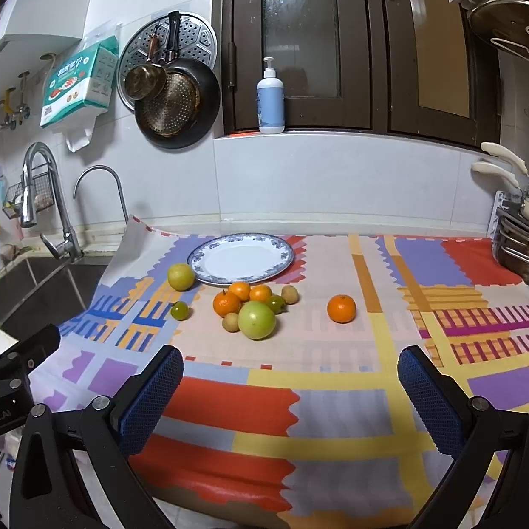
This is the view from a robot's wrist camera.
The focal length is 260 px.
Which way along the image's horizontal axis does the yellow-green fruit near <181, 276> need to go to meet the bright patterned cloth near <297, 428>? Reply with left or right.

right

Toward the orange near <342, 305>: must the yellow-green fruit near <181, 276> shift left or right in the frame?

right

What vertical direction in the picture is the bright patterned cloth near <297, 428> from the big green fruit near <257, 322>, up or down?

down

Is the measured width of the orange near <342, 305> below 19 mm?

nope

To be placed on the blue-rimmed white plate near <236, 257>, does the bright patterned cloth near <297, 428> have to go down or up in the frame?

up

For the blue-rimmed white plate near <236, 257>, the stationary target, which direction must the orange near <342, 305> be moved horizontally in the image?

left

